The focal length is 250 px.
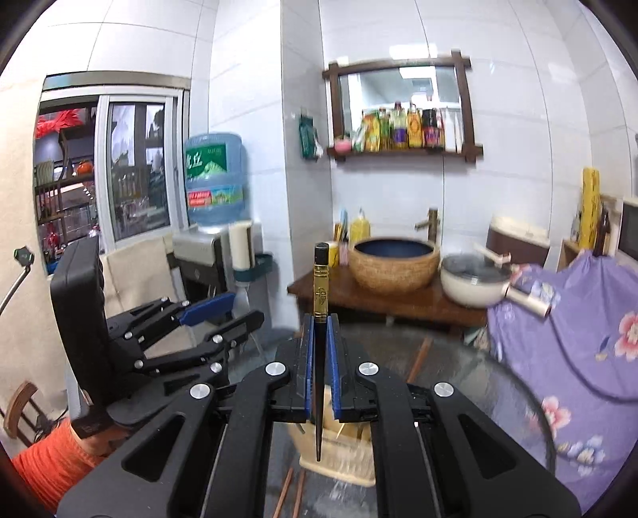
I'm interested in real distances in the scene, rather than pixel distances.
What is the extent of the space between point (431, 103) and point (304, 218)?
31.28 inches

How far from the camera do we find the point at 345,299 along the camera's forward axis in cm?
90.8

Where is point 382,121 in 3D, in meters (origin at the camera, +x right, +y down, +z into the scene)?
(0.297, -0.629, 0.990)

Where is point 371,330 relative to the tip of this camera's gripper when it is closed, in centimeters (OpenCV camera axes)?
(15.3, 17.9, 56.1)

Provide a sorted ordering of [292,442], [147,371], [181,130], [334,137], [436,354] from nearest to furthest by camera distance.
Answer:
[147,371] → [292,442] → [436,354] → [181,130] → [334,137]

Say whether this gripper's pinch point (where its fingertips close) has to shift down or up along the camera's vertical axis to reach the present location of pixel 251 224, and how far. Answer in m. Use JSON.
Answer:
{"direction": "up", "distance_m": 0.155}

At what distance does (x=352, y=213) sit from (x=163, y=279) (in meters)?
1.016

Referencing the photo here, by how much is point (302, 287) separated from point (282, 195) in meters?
0.388

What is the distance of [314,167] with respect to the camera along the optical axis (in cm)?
112.5

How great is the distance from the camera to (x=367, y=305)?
862 mm

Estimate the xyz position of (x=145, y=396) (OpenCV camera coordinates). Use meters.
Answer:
(-0.095, 0.076, 0.093)

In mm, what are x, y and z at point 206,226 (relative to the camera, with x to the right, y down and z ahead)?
(-474, -129, 959)

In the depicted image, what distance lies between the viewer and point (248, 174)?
1.035 metres

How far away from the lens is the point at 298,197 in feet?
3.428

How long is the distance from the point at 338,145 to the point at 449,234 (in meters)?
0.692

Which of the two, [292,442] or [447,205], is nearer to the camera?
[292,442]

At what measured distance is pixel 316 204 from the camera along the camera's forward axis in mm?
1177

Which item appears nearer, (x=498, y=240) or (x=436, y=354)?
(x=436, y=354)

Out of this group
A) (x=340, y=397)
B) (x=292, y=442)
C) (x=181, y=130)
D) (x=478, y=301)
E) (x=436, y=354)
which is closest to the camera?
(x=340, y=397)

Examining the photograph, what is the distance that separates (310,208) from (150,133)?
2.945 feet

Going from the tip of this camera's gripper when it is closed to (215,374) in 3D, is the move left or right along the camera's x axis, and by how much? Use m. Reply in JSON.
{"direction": "left", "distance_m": 0.061}

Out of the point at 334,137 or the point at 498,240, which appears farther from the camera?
the point at 334,137

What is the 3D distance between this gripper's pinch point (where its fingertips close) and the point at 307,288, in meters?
0.879

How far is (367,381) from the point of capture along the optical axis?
0.243 feet

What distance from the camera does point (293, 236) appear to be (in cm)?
104.1

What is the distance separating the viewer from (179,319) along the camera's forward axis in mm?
179

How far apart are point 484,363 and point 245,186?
111.4 cm
